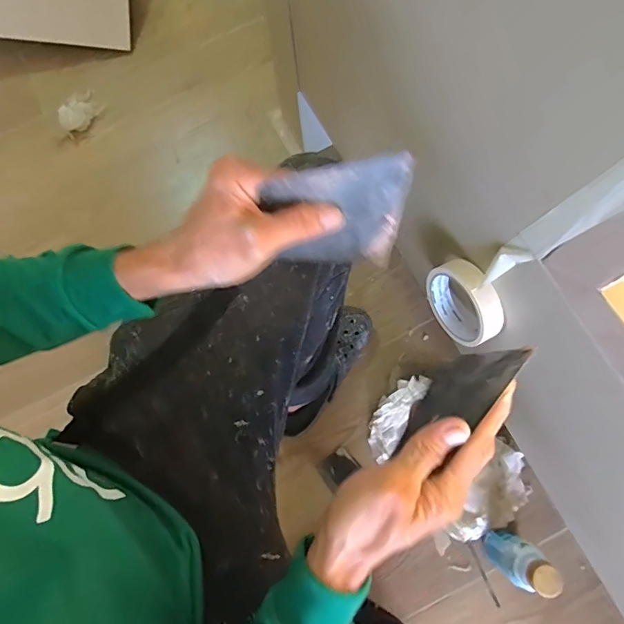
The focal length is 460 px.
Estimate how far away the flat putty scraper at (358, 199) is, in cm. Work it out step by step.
Edges: (258, 190), (409, 190)
Actual size ≈ 10.8 cm
Apparent size = 409 - 258 = 151 px
Distance = focal length * actual size / apparent size = 460 * 10.8 / 151 = 32.9 cm
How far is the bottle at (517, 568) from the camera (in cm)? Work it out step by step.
Edges: (489, 530), (556, 597)
Actual size ≈ 13.8 cm
Apparent size = sqrt((556 - 489)^2 + (597 - 530)^2) = 95 px
Distance = focal length * actual size / apparent size = 460 * 13.8 / 95 = 66.8 cm
